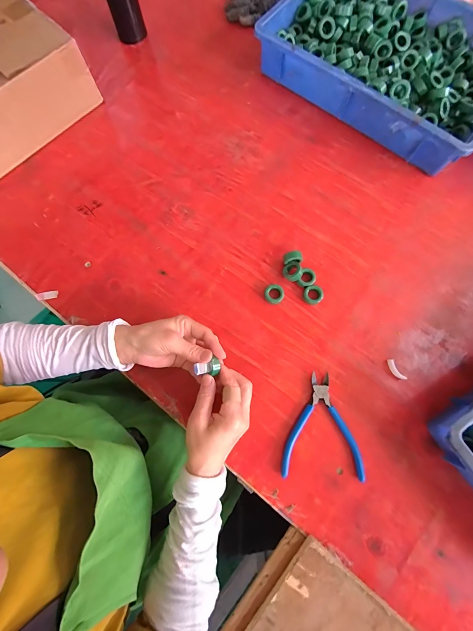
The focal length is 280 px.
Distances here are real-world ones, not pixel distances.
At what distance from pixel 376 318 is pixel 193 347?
29.2 centimetres

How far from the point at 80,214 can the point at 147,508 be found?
0.48m

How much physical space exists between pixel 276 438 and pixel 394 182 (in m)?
0.48

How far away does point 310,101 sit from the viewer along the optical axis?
0.54 metres

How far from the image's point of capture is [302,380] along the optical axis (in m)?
0.41

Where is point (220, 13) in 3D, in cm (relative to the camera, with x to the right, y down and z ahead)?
(-3.5, -66.2, 60.4)

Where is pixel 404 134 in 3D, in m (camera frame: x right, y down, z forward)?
(0.288, -0.310, 0.472)

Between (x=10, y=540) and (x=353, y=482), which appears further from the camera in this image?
(x=353, y=482)

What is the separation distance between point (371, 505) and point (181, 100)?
2.539 feet

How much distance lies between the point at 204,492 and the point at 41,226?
508 mm

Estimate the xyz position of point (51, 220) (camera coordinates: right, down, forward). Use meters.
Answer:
(-0.331, -0.171, 0.494)

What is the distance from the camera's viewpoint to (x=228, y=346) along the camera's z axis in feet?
1.43

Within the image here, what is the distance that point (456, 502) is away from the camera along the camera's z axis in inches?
14.91

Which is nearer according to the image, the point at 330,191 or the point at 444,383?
the point at 444,383

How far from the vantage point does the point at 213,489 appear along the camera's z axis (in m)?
0.33

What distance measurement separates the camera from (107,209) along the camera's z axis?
19.42 inches

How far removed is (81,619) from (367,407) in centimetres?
38.5

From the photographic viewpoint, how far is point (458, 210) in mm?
477

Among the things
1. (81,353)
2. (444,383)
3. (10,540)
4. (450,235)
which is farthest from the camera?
(450,235)

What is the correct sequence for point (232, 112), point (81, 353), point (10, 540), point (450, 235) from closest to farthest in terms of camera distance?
point (10, 540) → point (81, 353) → point (450, 235) → point (232, 112)

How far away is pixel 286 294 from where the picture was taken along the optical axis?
0.45 m

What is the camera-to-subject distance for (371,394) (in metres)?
0.41

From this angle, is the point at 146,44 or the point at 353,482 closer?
the point at 353,482
